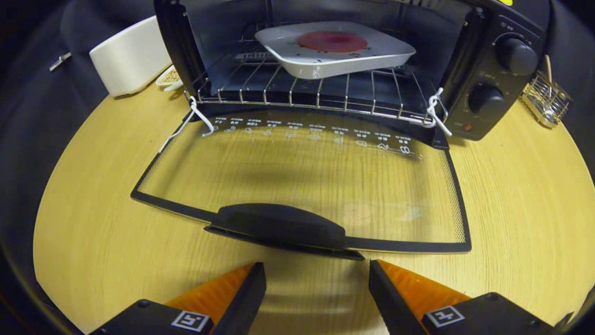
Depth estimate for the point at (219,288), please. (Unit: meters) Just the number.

0.107

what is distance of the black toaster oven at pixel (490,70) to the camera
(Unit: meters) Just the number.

0.117

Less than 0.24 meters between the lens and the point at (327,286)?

Yep

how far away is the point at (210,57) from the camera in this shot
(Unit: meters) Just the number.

0.200

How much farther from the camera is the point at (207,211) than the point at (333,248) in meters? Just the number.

0.027

